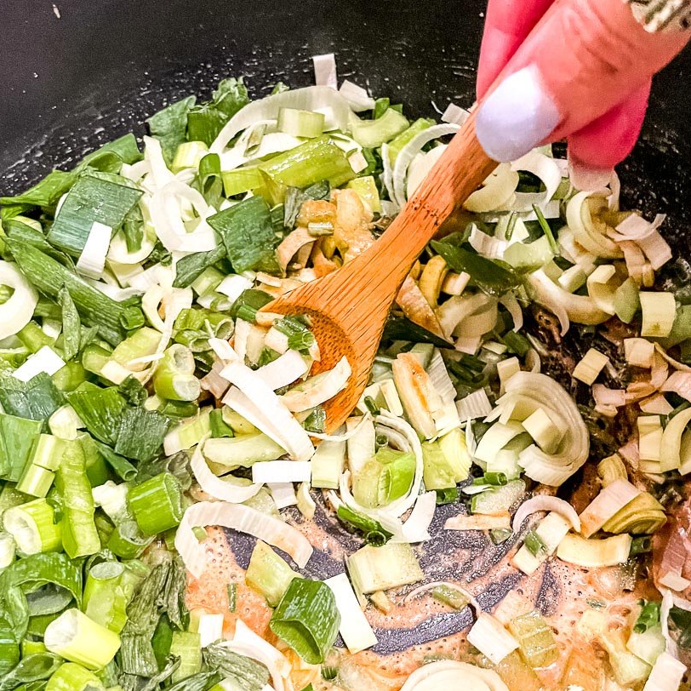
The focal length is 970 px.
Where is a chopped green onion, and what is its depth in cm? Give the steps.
Pixel: (76, 288)
Endpoints: (8, 242), (134, 328)
Size in the image = √((134 - 8)² + (328 - 242)²) = 153 px
Physical size ≈ 5.1 cm
Distance from the camera = focal length · physical size / size in the image = 970 · 5.1 / 153 = 32.3 cm
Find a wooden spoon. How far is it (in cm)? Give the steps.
Pixel: (382, 272)
Endpoints: (315, 370), (471, 113)
Size in the image = √((471 - 315)² + (370 - 113)²) = 301 px
Physical size ≈ 9.7 cm
Distance from the camera = focal length · physical size / size in the image = 970 · 9.7 / 301 = 31.3 cm
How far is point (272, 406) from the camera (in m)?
0.32
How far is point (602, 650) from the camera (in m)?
0.31
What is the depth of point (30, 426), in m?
0.30
